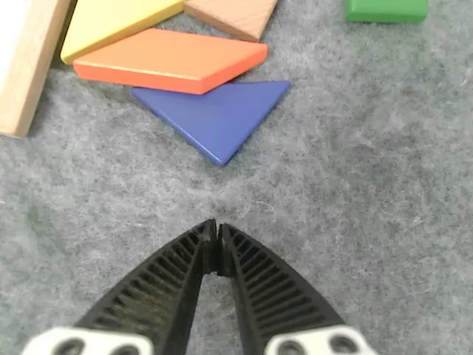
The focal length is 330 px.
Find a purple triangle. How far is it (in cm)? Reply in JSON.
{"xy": [217, 115], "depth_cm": 13.4}
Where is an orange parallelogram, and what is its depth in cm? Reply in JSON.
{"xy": [170, 61], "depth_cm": 13.2}
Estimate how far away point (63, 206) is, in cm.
13.1
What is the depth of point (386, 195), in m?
0.145
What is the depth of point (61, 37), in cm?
13.8
